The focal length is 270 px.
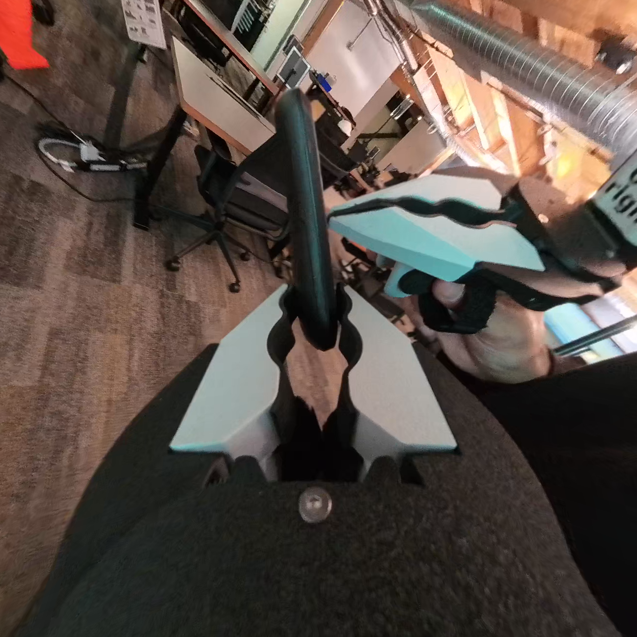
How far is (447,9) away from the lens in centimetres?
343.8

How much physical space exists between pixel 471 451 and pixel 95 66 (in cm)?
338.0

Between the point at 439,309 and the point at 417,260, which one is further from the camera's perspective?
the point at 439,309

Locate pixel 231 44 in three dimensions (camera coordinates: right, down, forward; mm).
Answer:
(-870, -2742, 2679)

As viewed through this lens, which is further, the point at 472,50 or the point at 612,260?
the point at 472,50

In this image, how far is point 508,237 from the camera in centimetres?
13.0

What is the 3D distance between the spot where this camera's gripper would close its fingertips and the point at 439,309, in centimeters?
7.6

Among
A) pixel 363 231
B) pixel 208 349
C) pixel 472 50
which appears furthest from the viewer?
pixel 472 50

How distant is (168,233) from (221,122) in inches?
30.32

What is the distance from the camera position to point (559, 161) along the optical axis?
14.088ft

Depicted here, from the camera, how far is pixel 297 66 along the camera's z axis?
9.371 feet

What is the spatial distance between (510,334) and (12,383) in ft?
4.205

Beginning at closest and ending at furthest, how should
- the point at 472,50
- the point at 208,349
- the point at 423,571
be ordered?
the point at 423,571 → the point at 208,349 → the point at 472,50

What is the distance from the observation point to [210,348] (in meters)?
0.095

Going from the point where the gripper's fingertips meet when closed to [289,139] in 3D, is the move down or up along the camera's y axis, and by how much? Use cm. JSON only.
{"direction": "up", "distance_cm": 5.1}

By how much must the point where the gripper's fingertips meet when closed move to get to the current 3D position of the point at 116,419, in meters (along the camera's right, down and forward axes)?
(-0.733, 0.382, 0.816)

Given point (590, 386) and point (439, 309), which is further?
point (590, 386)

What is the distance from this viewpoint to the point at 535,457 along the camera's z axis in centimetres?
20.0

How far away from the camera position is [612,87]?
2.219 metres

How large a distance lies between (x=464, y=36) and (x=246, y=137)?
382.1 cm

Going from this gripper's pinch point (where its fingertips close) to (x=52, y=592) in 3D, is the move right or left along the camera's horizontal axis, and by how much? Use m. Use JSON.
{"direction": "left", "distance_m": 0.043}

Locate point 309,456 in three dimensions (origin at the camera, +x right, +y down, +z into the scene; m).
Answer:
(-0.008, 0.114, 0.221)

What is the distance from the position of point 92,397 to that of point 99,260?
66.4 cm

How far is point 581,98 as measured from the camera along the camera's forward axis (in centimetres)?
236.7

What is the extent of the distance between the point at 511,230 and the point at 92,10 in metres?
4.417

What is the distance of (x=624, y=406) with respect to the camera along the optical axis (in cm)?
19.0

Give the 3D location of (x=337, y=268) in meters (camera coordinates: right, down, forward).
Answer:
(0.214, -0.557, 3.001)
